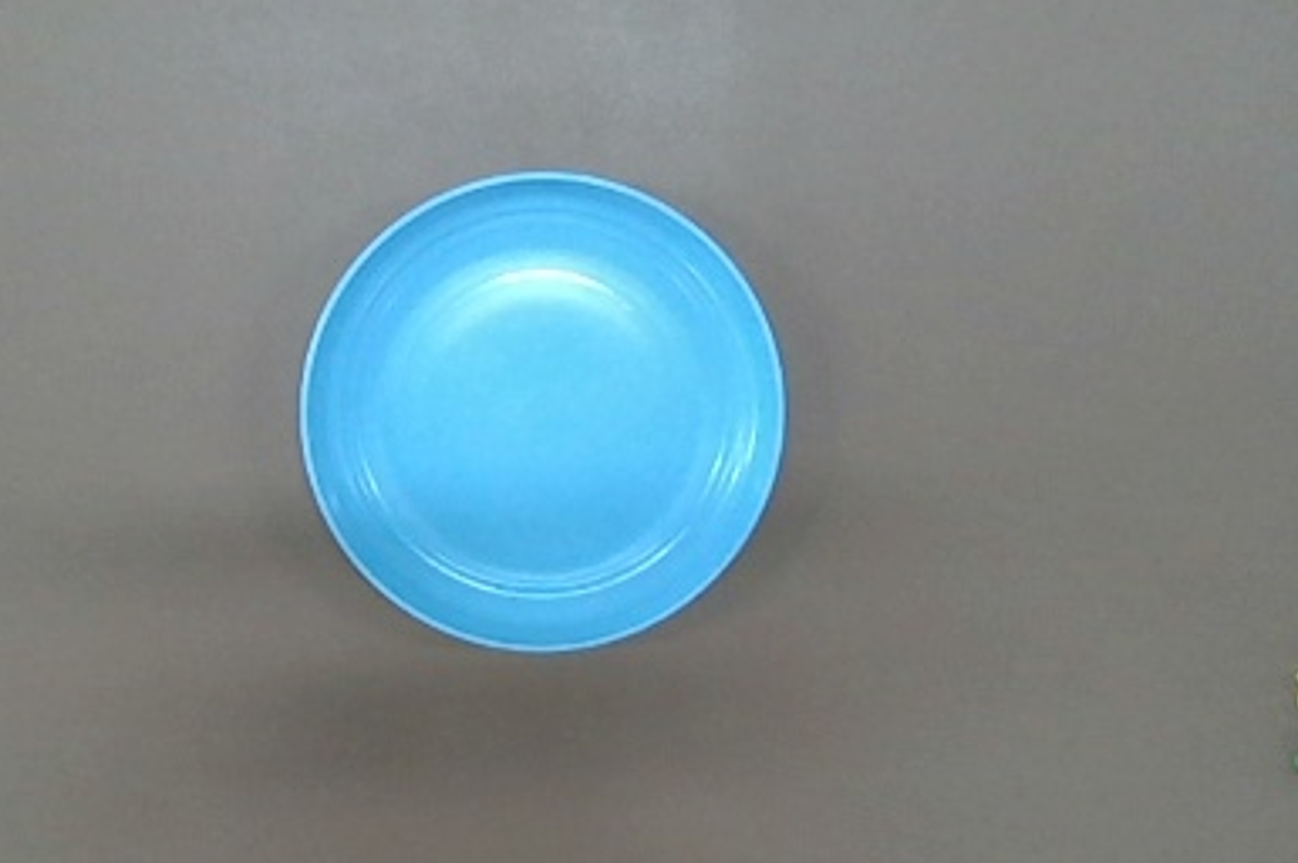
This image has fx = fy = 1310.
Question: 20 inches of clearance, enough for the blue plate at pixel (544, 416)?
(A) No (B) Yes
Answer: (B) Yes

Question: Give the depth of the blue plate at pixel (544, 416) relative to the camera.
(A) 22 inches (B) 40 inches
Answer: (A) 22 inches

